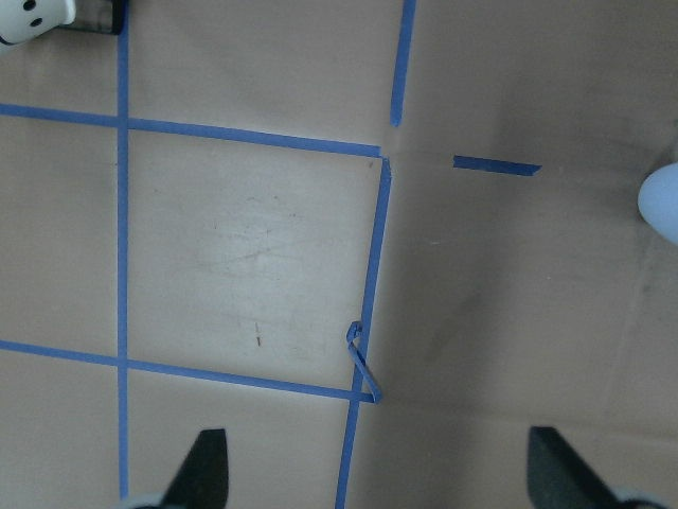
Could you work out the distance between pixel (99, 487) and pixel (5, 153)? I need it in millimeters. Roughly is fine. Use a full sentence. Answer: The actual distance between pixel (99, 487) and pixel (5, 153) is close to 367 millimetres.
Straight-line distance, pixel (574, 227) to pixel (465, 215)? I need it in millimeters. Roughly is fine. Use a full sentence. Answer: A straight line from pixel (574, 227) to pixel (465, 215) would be 95 millimetres long.
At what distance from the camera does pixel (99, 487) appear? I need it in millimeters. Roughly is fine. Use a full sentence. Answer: The z-distance from the camera to pixel (99, 487) is 544 millimetres.
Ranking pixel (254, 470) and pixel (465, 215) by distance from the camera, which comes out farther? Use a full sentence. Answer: Of pixel (254, 470) and pixel (465, 215), the one farther from the camera is pixel (254, 470).
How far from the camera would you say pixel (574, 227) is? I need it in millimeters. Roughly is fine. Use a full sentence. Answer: Pixel (574, 227) lies at roughly 430 millimetres from the camera.
